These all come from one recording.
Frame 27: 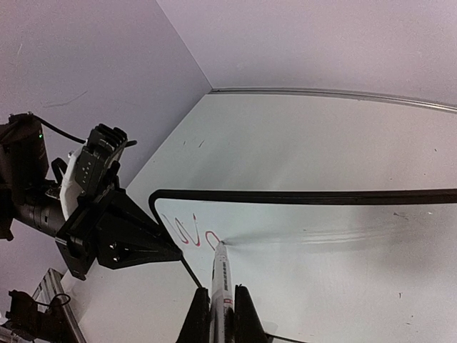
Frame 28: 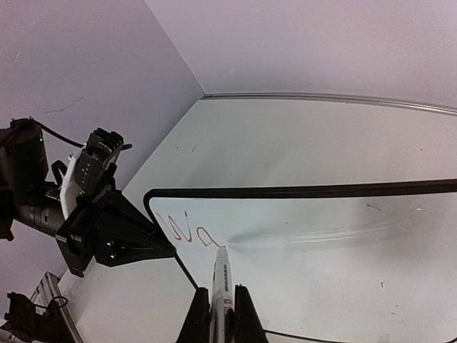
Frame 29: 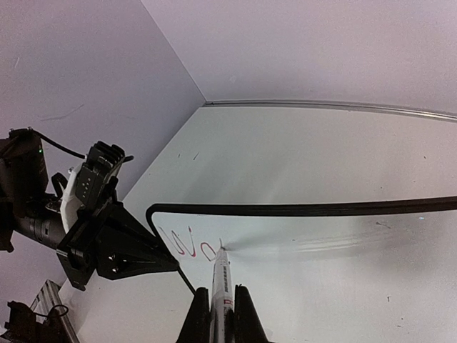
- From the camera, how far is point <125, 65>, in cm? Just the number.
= 59.0
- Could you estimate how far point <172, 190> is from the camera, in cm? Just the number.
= 55.6
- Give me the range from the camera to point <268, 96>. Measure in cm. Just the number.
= 62.9
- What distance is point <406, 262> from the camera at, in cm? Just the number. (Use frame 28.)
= 11.6
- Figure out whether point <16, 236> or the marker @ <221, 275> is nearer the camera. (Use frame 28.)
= marker @ <221, 275>
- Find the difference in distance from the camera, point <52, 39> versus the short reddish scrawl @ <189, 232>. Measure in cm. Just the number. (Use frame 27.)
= 23.4
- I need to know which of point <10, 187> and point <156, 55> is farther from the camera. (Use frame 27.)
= point <156, 55>
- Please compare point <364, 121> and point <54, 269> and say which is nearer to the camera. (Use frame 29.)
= point <364, 121>
